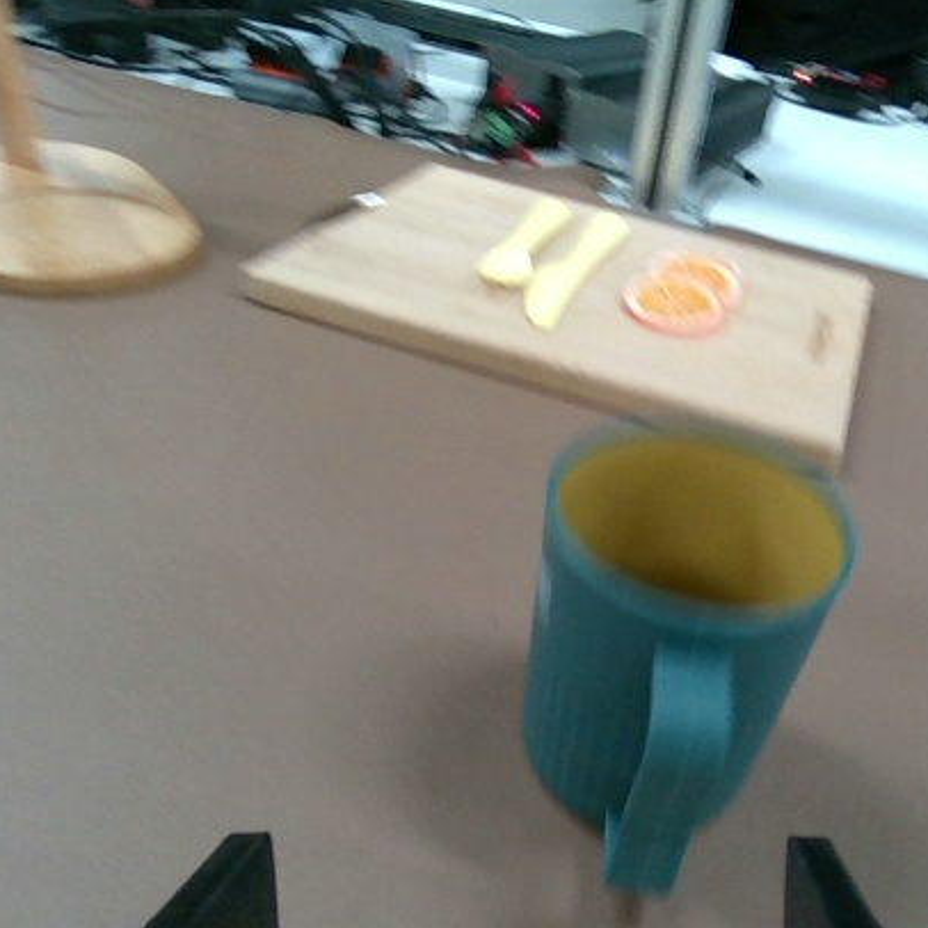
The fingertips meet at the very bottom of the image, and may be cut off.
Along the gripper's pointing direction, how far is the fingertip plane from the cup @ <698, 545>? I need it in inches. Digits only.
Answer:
4.1
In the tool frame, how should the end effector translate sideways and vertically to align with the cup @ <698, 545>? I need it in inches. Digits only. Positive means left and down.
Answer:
(-1.7, -2.2)
